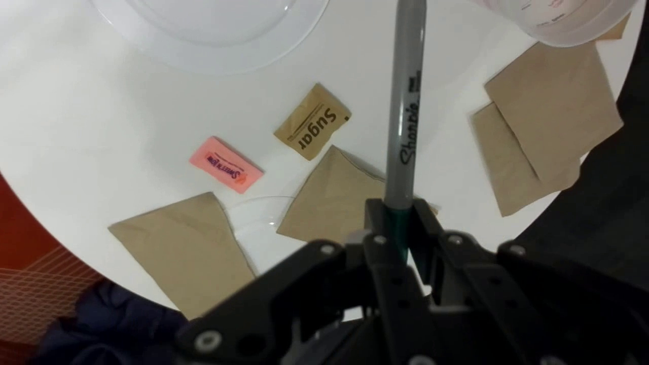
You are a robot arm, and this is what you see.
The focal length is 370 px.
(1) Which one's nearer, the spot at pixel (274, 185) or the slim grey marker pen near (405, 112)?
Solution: The slim grey marker pen near (405, 112)
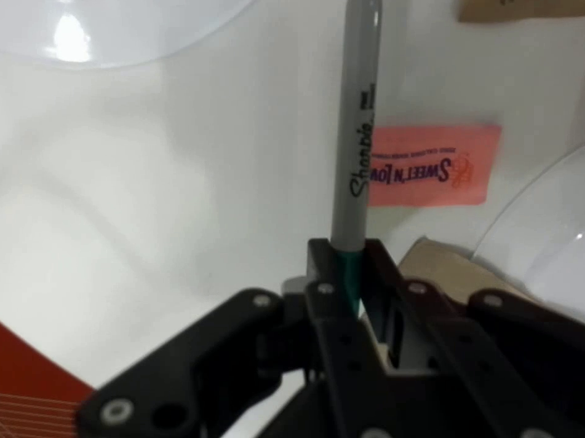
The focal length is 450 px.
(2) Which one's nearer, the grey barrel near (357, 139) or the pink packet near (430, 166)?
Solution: The grey barrel
